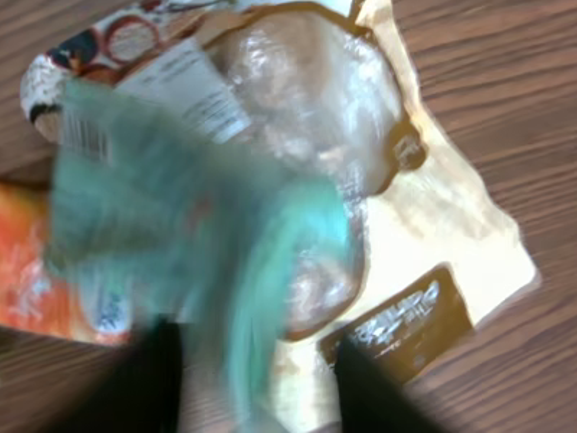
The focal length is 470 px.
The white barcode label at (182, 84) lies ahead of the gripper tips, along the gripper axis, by 10.1 centimetres.
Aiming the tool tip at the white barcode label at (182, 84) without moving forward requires 2.5 centimetres left and 2.5 centimetres up.
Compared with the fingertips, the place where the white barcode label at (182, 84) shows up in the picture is higher.
